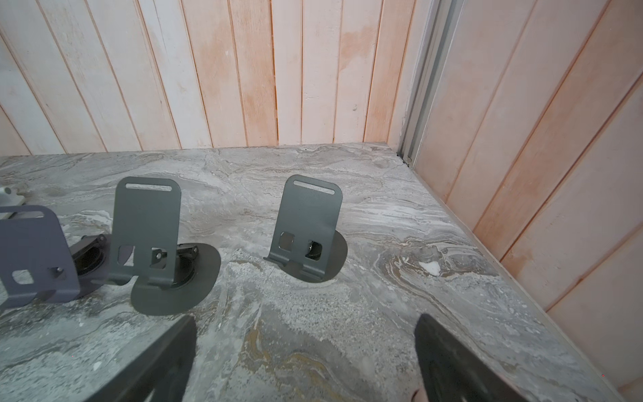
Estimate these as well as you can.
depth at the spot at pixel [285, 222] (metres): 0.222
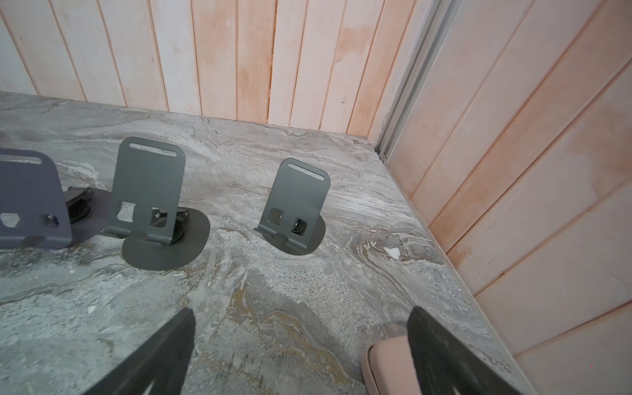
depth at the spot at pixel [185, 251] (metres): 0.238
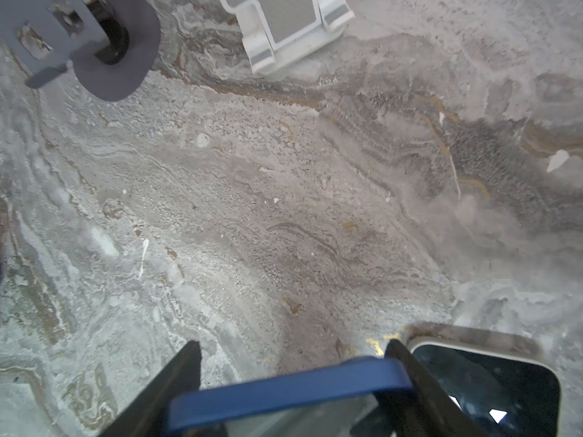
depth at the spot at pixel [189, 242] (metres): 0.182
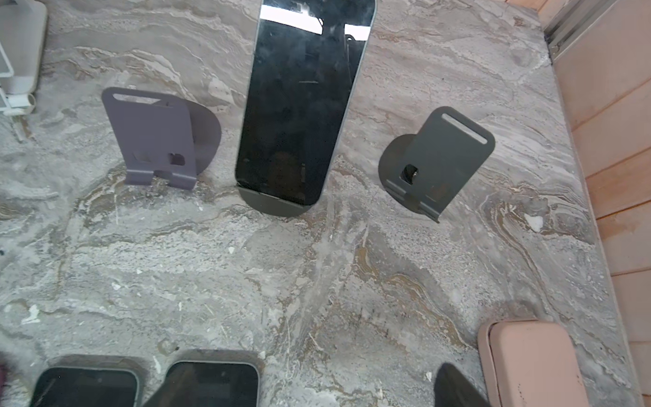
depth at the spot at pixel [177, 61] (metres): 0.336
